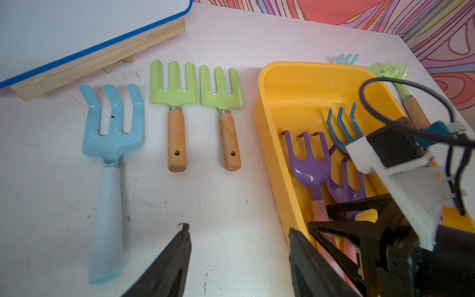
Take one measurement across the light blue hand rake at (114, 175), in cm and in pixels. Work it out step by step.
Real span ≈ 19.8 cm
Edge pixels: (111, 85), (118, 272)
Span in pixels = √((118 - 111)² + (272 - 85)²) = 187 px
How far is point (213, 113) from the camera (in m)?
0.27
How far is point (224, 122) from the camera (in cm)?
23.9
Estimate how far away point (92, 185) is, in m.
0.19
